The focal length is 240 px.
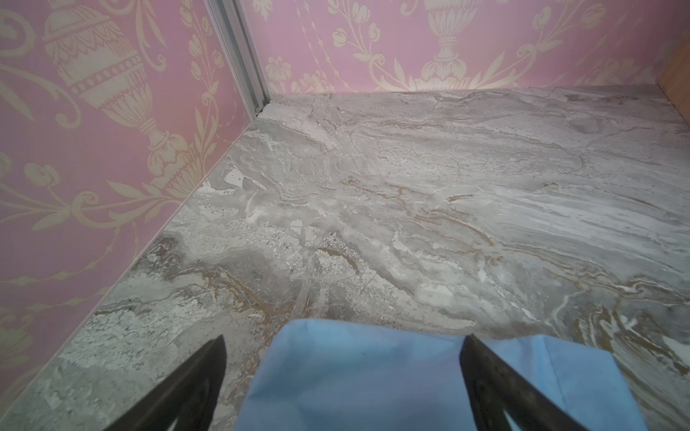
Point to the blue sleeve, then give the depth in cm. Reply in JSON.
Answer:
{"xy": [372, 381], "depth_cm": 12.1}

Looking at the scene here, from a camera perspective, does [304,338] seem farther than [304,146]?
No

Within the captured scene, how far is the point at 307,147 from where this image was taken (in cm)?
30.1

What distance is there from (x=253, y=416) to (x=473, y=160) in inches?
10.22

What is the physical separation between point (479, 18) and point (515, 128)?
160mm

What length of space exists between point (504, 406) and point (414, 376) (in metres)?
0.057

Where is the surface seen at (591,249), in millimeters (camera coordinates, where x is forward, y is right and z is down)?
(171, 176, 25)

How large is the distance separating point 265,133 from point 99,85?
0.165 metres

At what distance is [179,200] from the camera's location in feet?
1.081

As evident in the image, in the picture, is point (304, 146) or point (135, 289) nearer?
point (135, 289)

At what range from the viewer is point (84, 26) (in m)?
0.221

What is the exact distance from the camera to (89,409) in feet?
0.471

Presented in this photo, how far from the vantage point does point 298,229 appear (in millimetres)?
216

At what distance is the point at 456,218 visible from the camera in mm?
202

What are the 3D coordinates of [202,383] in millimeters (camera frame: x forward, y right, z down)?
(82, -47, 55)

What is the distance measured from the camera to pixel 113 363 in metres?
0.159

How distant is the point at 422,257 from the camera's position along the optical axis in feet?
0.600

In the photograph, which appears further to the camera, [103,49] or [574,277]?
[103,49]
